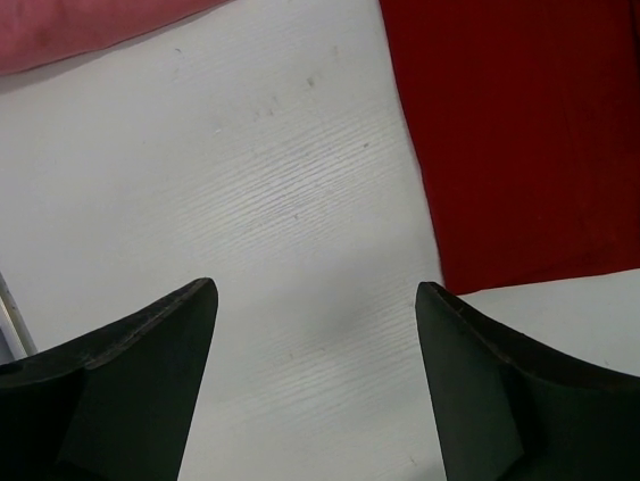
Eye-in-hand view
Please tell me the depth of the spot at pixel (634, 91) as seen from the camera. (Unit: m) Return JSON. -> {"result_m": 0.321}
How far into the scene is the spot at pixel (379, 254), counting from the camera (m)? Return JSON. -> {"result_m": 0.335}
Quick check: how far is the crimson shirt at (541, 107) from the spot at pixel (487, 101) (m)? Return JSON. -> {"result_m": 0.041}
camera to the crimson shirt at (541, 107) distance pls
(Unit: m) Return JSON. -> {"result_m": 0.324}
